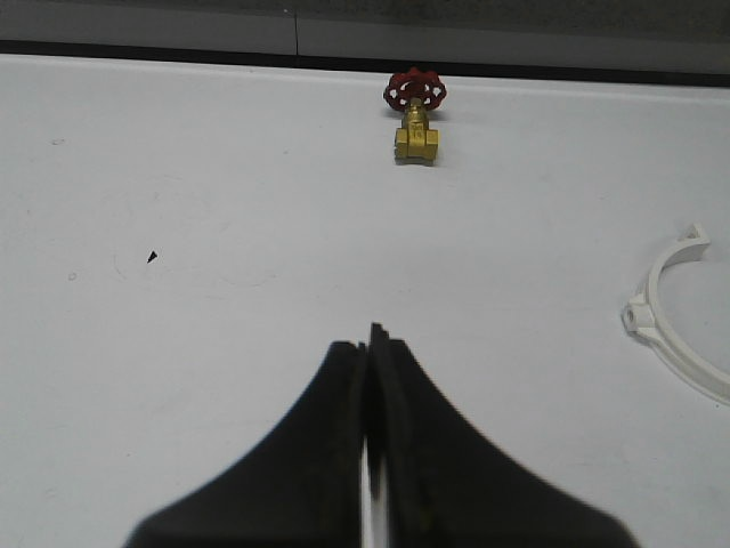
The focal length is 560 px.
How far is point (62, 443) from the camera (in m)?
0.308
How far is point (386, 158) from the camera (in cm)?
46.0
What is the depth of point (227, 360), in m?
0.343
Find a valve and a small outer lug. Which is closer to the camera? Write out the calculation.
Valve: at (414, 91), depth ≈ 47.2 cm
Small outer lug: at (645, 319), depth ≈ 35.8 cm
Depths: 35.8 < 47.2
Answer: small outer lug
